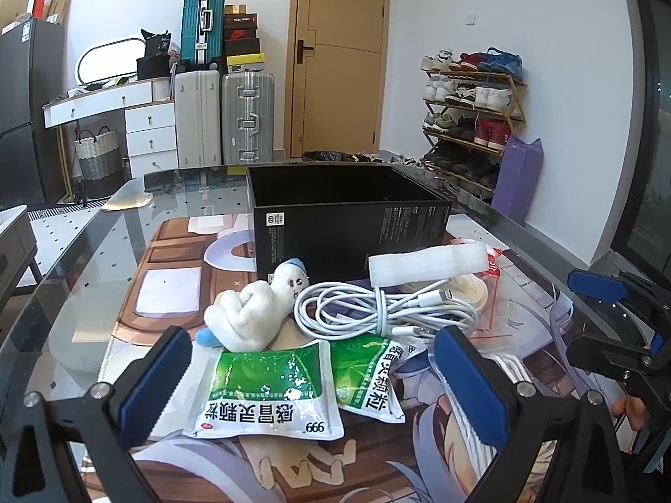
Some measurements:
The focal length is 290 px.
> If a robot asked for the rightmost of the white plush toy and the white foam roll picked the white plush toy, did it make a mistake?
Yes
> Facing the camera, which way do I nudge the white plush toy so it gets nearer the white dresser, my right or left?
Right
> To crop this photo so the white foam roll is cut out but the white dresser stays in, which side should be trimmed: left or right?
Right
> If the arm drove the camera straight at either of the white plush toy or the white dresser at the same speed, which would leave less time to stop before impact?
The white plush toy
